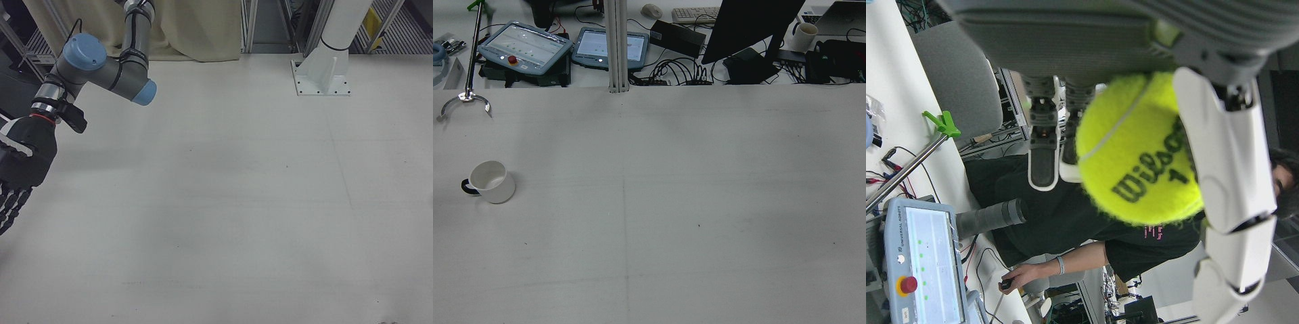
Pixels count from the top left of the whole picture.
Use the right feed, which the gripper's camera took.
The camera sees the ball located at x=1139, y=151 at a depth of 10 centimeters.
The camera sees the spot at pixel x=1233, y=170 at a depth of 8 centimeters.
The camera sees the spot at pixel x=1171, y=201 at a depth of 10 centimeters.
The camera sees the spot at pixel x=1123, y=235 at a depth of 114 centimeters.
The camera sees the spot at pixel x=1100, y=26 at a depth of 7 centimeters.
The camera sees the spot at pixel x=922, y=277 at a depth of 63 centimeters.
The distance separating the ball located at x=1139, y=151 and the spot at pixel x=1045, y=93 is roughly 8 centimeters.
The distance from the camera to the spot at pixel x=1045, y=93 is 16 centimeters.
